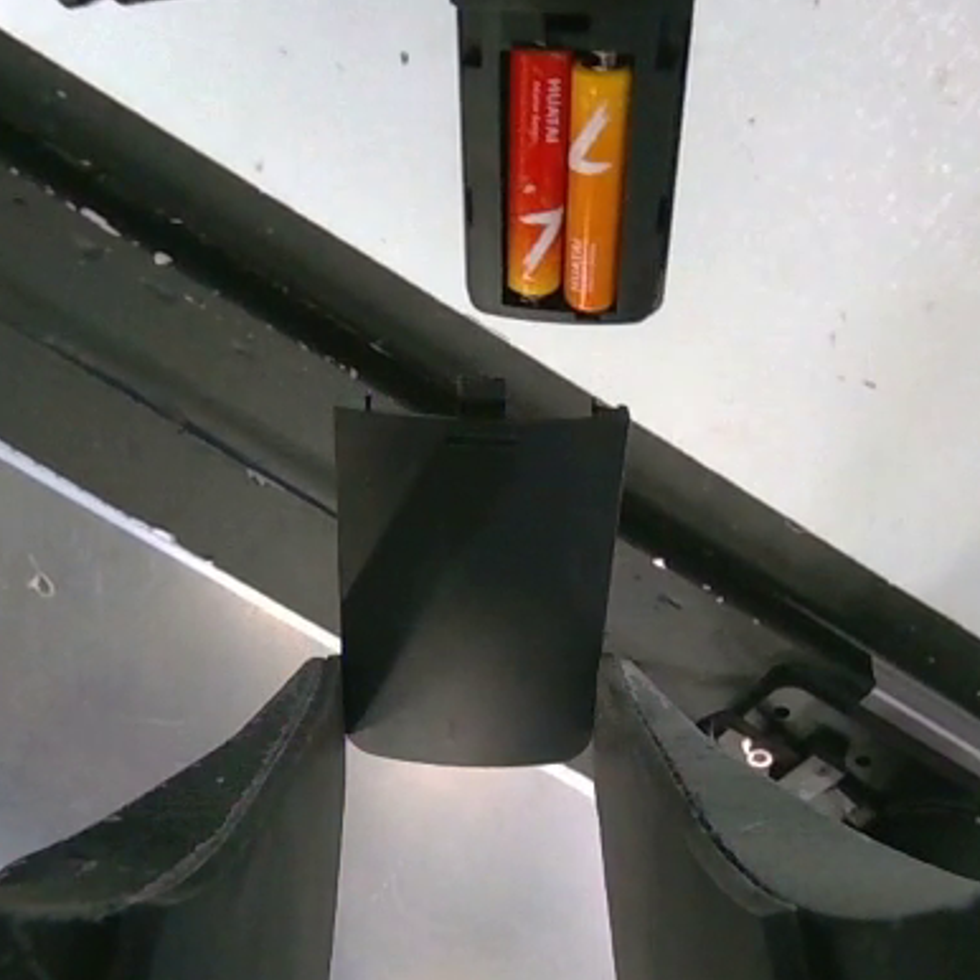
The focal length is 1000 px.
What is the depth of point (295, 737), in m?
0.105
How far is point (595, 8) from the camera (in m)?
0.149
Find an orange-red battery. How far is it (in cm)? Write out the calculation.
Pixel: (539, 72)
Edge pixels: (535, 298), (539, 52)
Size in the image = √((539 − 535)² + (298 − 52)²) = 246 px
Actual size ≈ 4.2 cm
Distance from the camera = focal length × actual size ÷ size in the image = 1000 × 4.2 ÷ 246 = 17.1 cm
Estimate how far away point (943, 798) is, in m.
0.398
